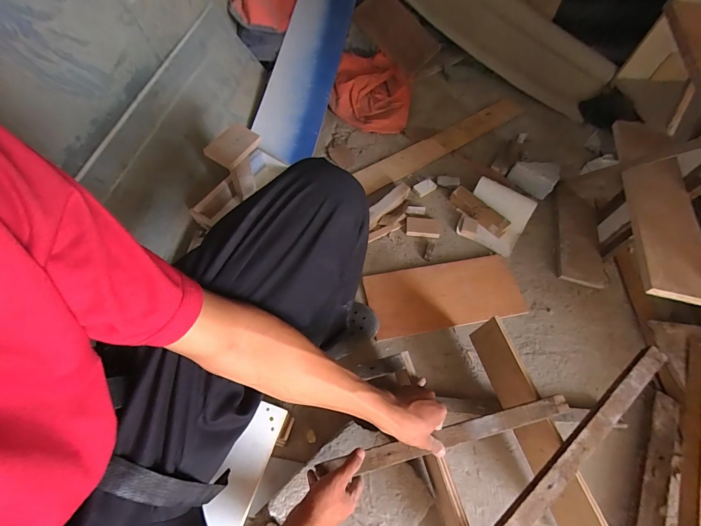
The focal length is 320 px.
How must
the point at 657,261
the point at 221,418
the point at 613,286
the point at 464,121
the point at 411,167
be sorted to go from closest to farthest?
the point at 221,418
the point at 657,261
the point at 613,286
the point at 411,167
the point at 464,121

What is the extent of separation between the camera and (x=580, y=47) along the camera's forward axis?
51.00 inches

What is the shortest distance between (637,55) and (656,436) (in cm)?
137.9

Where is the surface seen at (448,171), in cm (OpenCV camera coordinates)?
(33.0, -30.9, 106.7)

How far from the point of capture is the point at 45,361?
22.4 cm

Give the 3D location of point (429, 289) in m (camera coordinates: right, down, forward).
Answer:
(0.208, 0.070, 0.832)

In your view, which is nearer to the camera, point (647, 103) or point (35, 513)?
point (35, 513)

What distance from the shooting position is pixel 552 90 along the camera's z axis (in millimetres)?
1397

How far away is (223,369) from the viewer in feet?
1.030

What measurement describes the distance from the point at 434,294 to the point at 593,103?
3.781 ft

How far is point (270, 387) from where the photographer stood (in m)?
0.345

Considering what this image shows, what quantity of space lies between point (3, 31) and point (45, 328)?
0.688 meters

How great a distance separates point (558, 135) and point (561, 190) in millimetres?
354

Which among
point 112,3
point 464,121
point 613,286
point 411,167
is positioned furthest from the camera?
point 464,121

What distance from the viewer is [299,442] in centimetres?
65.7

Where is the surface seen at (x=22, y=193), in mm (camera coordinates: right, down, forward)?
(-184, -39, 178)

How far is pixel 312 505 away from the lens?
0.418 metres

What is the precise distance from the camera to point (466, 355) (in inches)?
30.15

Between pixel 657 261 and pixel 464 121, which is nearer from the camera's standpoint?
pixel 657 261

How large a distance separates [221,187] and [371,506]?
31.56 inches

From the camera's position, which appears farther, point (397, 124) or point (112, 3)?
point (397, 124)

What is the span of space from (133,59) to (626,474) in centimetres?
144.3

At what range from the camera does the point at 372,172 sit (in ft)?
3.419
